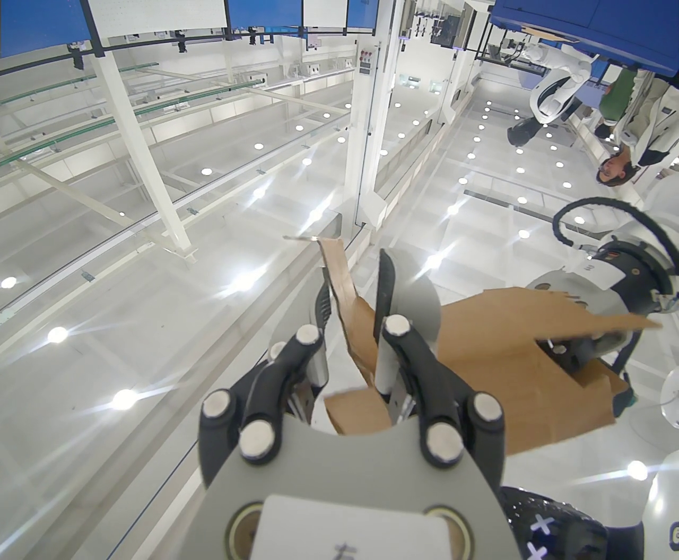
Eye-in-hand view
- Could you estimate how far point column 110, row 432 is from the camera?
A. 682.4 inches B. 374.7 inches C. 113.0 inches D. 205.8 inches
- C.
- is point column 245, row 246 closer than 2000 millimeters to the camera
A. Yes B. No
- B.
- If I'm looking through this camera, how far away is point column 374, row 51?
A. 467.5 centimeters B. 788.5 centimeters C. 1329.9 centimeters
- A.
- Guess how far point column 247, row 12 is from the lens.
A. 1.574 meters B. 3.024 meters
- B.
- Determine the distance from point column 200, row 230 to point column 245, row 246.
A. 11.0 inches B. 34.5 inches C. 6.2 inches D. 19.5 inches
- B.
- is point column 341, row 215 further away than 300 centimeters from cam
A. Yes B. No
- A.
